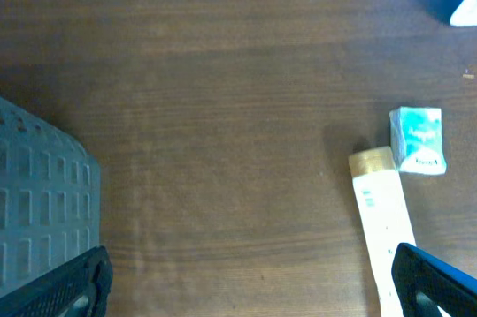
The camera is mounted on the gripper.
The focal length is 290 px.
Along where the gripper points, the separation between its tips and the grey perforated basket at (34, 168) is 12.4 centimeters.
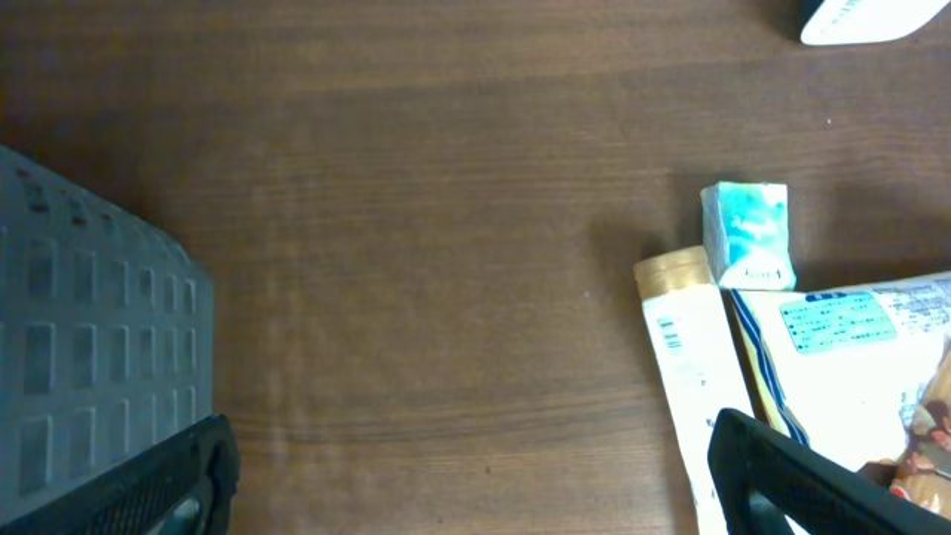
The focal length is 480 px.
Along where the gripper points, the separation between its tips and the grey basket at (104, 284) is 13.1 centimeters.
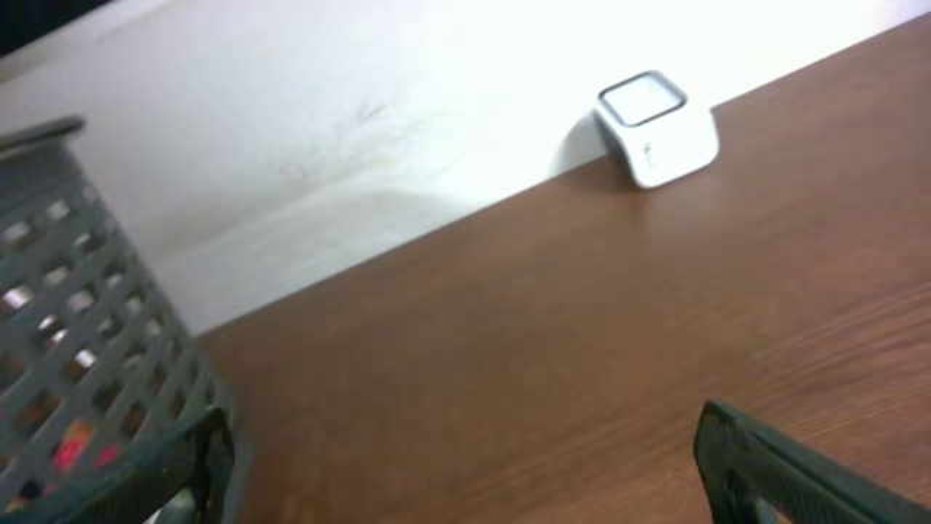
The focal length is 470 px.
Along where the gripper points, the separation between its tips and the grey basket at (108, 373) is 16.8 centimeters.
